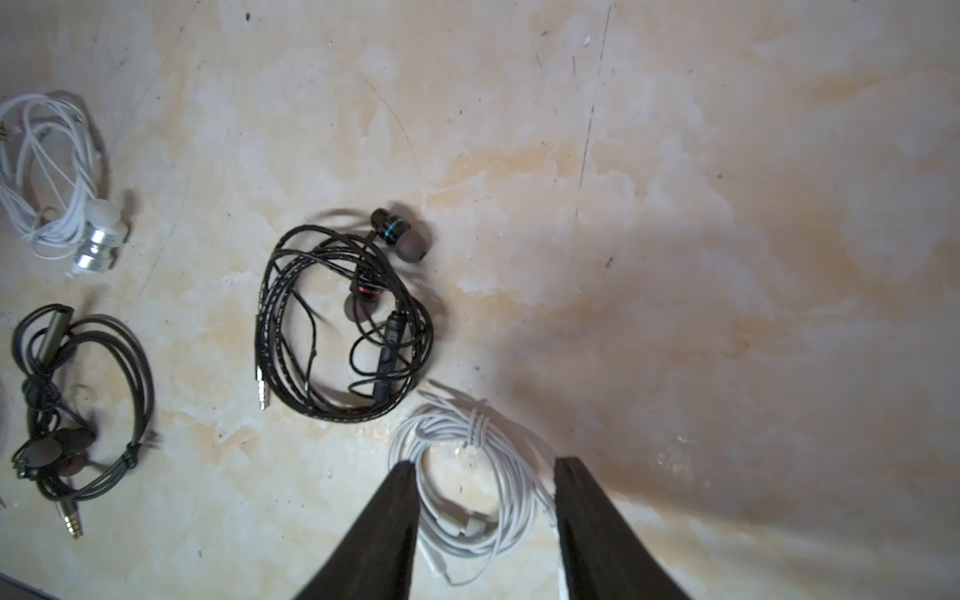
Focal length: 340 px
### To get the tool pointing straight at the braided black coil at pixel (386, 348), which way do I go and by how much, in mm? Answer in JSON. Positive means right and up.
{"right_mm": -38, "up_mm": 12}

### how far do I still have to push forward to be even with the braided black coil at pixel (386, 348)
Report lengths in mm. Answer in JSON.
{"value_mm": 46}

